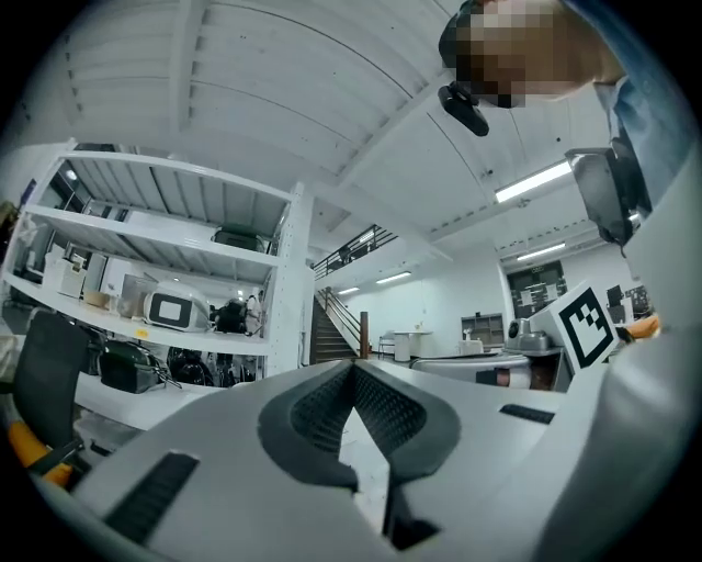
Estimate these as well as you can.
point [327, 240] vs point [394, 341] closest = point [394, 341]
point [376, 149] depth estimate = 132 cm
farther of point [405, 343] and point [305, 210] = point [405, 343]
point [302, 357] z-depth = 299 cm
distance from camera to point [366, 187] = 200 cm
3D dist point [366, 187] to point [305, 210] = 101 cm
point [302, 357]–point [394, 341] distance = 238 cm
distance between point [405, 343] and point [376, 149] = 393 cm
